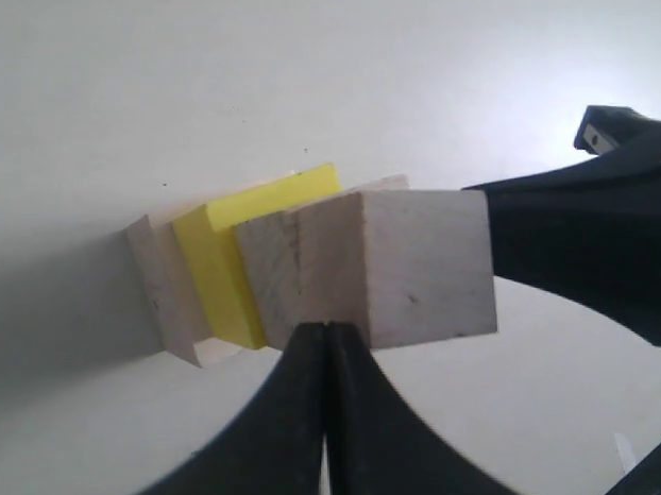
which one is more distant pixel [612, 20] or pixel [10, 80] Pixel [612, 20] lies farther out.
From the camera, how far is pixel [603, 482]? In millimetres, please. I'd say 503 mm.
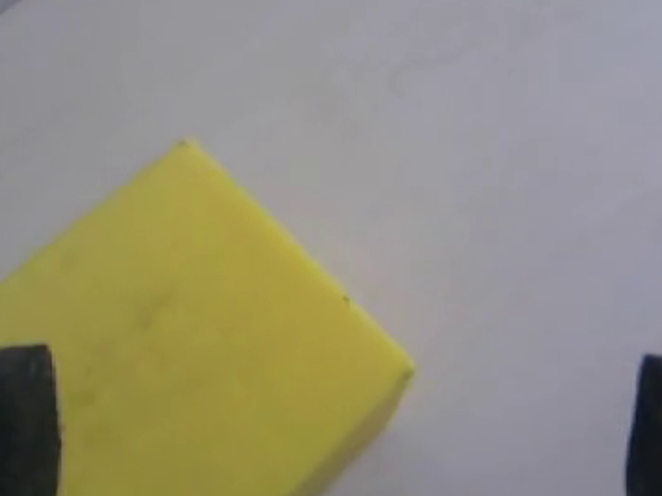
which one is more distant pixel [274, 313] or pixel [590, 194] Pixel [590, 194] lies farther out.
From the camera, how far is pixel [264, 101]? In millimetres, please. I'd say 237 mm.
